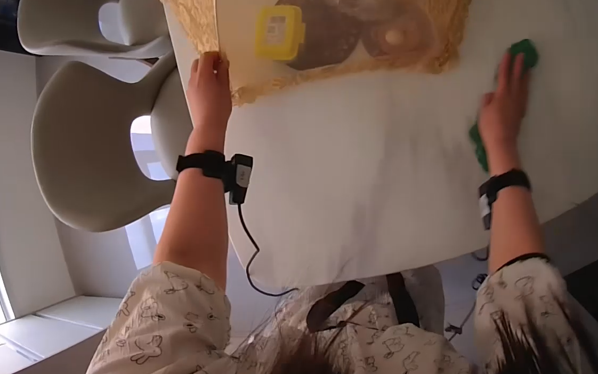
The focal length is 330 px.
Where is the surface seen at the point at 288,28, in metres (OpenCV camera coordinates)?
(-0.011, -0.237, 0.450)

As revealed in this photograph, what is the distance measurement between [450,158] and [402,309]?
24.0cm

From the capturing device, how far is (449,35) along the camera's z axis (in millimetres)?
432

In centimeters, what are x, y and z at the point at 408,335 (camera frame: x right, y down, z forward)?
(12.1, 16.2, 31.5)

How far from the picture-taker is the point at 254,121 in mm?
662

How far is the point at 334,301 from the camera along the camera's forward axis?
0.485 m

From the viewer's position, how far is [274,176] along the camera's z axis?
0.623 meters

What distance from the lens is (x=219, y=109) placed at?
42.8 centimetres

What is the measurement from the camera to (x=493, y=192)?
1.241ft

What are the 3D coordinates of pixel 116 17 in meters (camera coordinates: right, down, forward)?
(-0.694, -0.641, 0.985)

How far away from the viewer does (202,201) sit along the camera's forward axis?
0.380 m

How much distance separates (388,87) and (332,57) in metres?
0.104

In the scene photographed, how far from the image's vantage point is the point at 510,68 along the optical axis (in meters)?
0.404

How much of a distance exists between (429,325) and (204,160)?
17.80 inches

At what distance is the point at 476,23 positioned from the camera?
0.434 meters
